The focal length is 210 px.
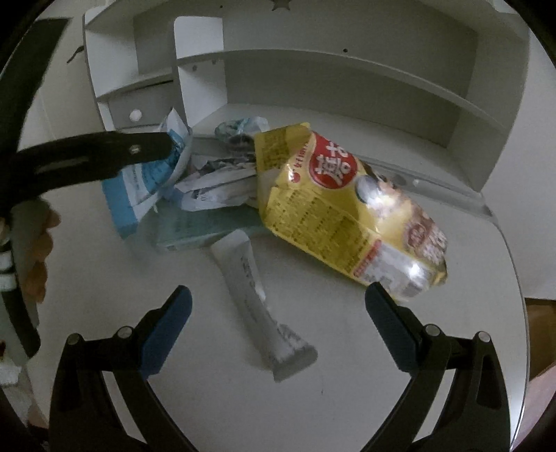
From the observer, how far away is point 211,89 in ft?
1.016

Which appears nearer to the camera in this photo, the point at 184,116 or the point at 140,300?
the point at 140,300

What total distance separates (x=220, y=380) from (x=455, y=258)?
0.224 metres

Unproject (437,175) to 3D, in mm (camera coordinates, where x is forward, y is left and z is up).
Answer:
(241, -237, 87)

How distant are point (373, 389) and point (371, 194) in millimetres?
119

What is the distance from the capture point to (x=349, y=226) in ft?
0.385

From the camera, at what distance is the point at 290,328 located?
0.412 feet

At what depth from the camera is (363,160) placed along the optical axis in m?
0.246

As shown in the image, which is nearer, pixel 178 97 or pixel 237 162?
pixel 237 162

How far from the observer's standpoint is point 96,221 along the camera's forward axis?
18.5cm

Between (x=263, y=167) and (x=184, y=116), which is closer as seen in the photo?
(x=263, y=167)

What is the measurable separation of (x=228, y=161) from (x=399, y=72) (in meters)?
0.225

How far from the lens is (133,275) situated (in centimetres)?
14.7

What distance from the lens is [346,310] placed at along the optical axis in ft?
0.434

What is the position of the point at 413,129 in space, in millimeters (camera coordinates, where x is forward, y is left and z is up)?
(326, -274, 209)

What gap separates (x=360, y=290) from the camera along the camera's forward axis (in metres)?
0.141

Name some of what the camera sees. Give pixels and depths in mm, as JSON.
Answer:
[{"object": "grey stick sachet", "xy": [257, 296], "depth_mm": 139}, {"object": "yellow snack bag", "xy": [347, 205], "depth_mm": 114}]

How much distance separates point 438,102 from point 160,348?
510 millimetres
